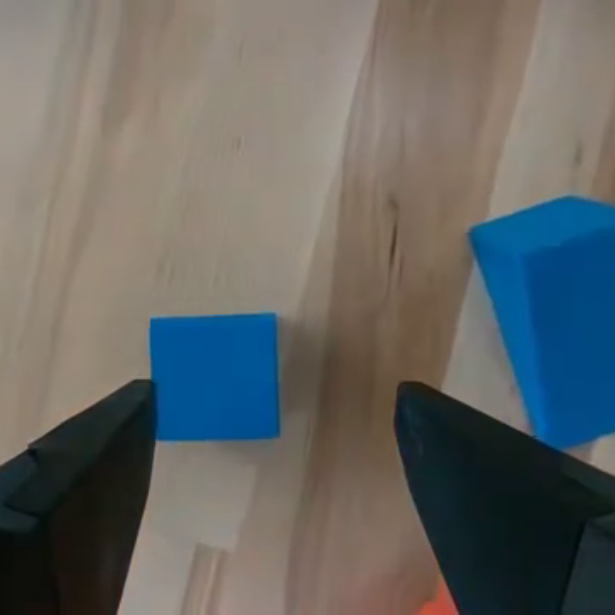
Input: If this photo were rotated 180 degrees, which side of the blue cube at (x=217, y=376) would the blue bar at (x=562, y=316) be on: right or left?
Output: left
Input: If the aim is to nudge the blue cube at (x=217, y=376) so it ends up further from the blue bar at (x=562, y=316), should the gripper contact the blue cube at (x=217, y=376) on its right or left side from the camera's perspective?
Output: right
